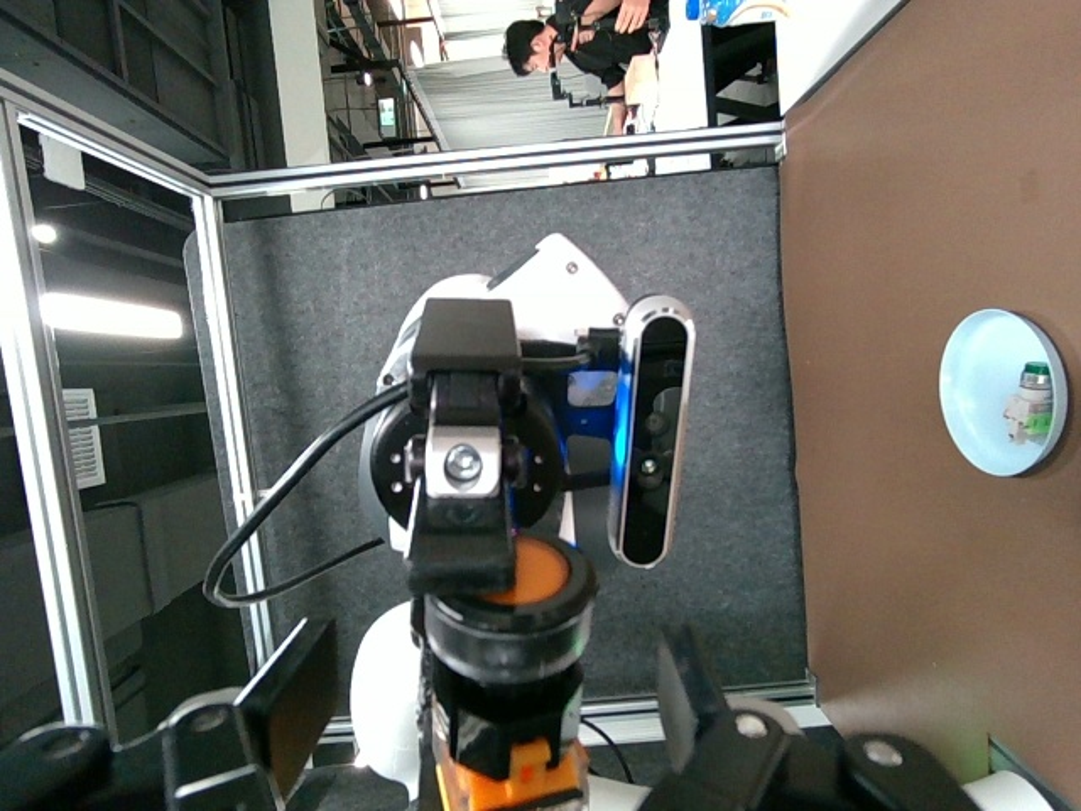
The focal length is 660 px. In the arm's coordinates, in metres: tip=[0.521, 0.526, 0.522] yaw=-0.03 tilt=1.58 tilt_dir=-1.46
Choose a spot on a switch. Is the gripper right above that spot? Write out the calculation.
Switch: pixel (541, 573)
Spot straight below the gripper: (501, 646)
Gap right in the picture ≈ -0.024 m, ignoring height (the point only appears right of the landing spot because of the viewpoint)
Gap up in the picture ≈ 0.009 m
Picture right, in the arm's axes = (cos(yaw), sin(yaw)) = (cos(-0.03), sin(-0.03)) = (1.000, -0.030)
Picture up, in the arm's axes = (-sin(yaw), cos(yaw)) = (0.030, 1.000)
Move = gap right · picture right + gap up · picture up = -0.024 · (1.000, -0.030) + 0.009 · (0.030, 1.000) = (-0.024, 0.010) m
New position = tip + move = (0.521, 0.526) + (-0.024, 0.010) = (0.497, 0.536) m
Distance to move = √((-0.024)² + 0.010²) = 0.026 m
Lined up (within 0.02 m)? 0.026 ≥ 0.02, so no
